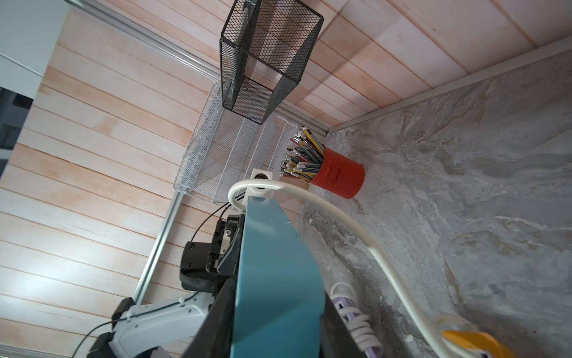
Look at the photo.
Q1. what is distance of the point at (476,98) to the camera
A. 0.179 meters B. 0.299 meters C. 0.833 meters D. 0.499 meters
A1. B

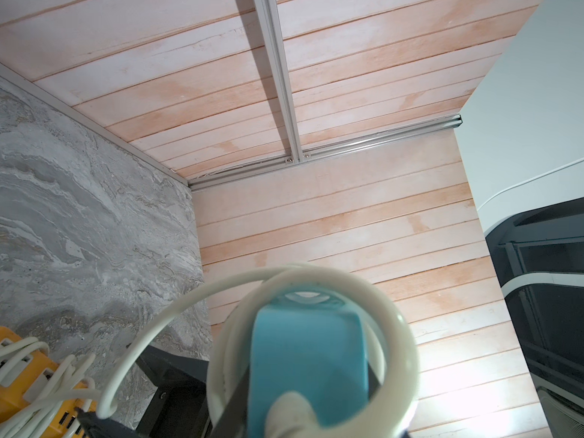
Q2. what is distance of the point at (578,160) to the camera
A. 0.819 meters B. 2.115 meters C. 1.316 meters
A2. C

